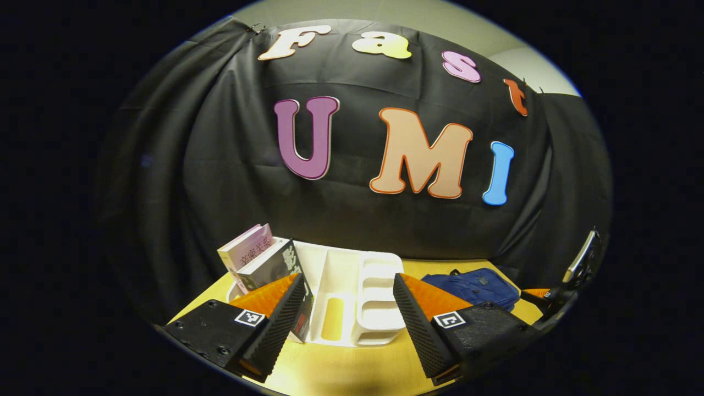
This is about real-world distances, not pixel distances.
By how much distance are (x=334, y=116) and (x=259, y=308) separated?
0.55 m

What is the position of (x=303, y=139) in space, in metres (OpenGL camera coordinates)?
(-0.158, 0.228, -0.517)

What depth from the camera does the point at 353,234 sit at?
0.66 m

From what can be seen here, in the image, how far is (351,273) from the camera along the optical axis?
0.43 m

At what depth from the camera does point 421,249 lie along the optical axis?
0.66m

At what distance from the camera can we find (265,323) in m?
0.06

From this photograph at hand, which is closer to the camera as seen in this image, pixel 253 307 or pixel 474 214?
pixel 253 307

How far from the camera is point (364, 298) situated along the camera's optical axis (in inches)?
11.08

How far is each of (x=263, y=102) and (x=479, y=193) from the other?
0.87 m

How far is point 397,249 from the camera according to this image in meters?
0.67

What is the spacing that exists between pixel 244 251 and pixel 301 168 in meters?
0.36

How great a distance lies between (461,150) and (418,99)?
236mm

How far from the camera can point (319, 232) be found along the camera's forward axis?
2.194 ft

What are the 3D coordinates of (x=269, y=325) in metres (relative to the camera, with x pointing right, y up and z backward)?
(-0.044, -0.073, -0.062)

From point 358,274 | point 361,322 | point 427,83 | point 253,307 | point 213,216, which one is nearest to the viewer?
point 253,307

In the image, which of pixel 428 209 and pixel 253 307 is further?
pixel 428 209

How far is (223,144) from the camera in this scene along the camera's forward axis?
48.7 cm
